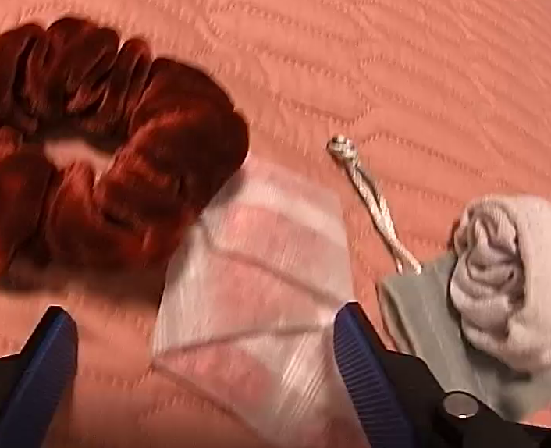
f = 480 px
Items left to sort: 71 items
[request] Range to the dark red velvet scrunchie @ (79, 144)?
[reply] Roughly 5.2 in
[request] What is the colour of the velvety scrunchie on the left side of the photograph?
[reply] The scrunchie is dark red.
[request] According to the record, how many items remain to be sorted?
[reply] 71 items
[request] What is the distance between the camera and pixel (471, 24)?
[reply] Roughly 9.5 in
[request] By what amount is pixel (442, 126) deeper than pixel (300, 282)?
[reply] Roughly 2.6 in
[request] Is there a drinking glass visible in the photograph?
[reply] No, there is none.
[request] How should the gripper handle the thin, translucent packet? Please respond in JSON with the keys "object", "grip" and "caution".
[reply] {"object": "translucent packet", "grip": "pinch gently by an edge", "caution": "avoid tearing or creasing the thin material"}
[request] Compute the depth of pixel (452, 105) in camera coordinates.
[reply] Roughly 8.1 in
